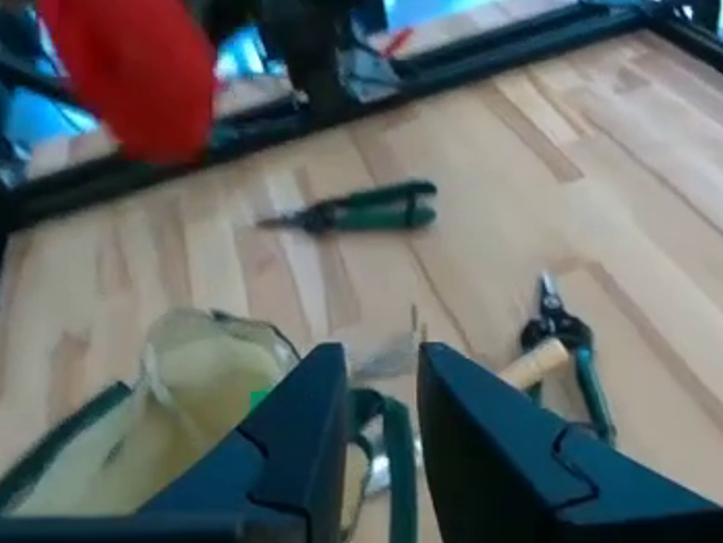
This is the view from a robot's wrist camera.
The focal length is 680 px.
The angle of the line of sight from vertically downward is 47°.
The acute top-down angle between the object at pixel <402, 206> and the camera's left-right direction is 9°.
